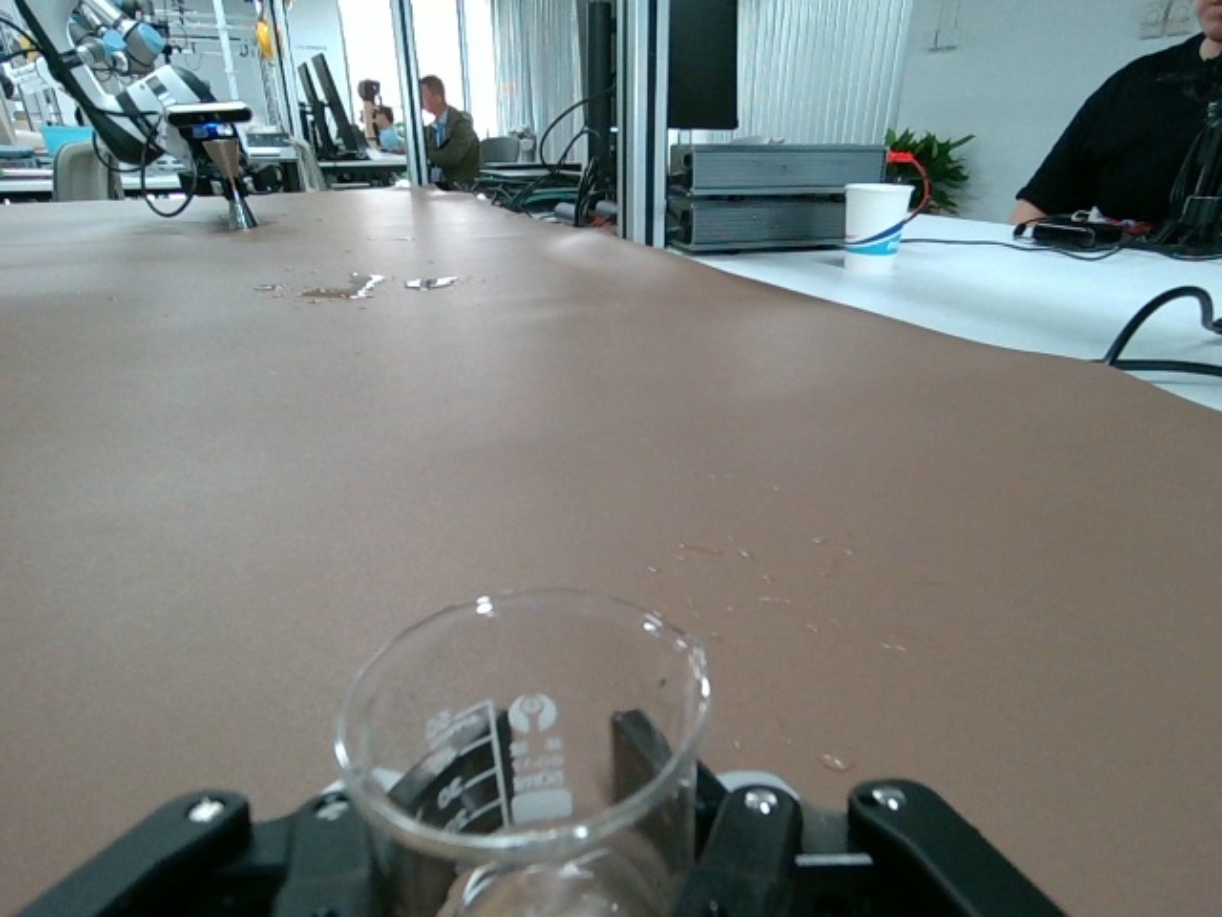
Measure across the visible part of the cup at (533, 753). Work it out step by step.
Real size: about 5.3 cm
Opposite edges: (337, 753), (695, 753)
Apparent size = 695 - 337 = 358 px
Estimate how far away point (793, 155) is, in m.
0.87
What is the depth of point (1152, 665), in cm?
19.3
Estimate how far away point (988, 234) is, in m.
1.08
